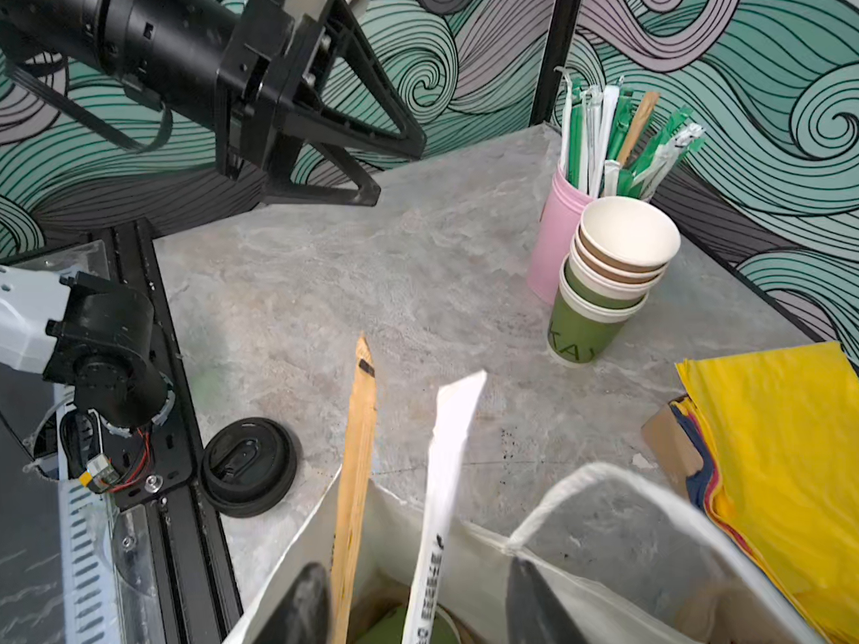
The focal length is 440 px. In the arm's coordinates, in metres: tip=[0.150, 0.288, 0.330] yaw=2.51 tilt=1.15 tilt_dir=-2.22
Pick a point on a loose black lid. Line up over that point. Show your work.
Loose black lid: at (248, 467)
Spot straight below the gripper: (409, 598)
Offset right in the image ≈ -0.139 m
Offset up in the image ≈ 0.151 m
Image right, in the arm's axes = (cos(yaw), sin(yaw)) = (cos(2.51), sin(2.51)) = (-0.807, 0.590)
Image up, in the arm's axes = (-sin(yaw), cos(yaw)) = (-0.590, -0.807)
Move = offset right · image right + offset up · image up = -0.139 · (-0.807, 0.590) + 0.151 · (-0.590, -0.807) = (0.023, -0.204) m
Goal = tip + move = (0.150, 0.288) + (0.023, -0.204) = (0.173, 0.084) m
Length of the move = √(0.023² + (-0.204)²) = 0.205 m
Lined up already (within 0.02 m)? 0.205 ≥ 0.02, so no
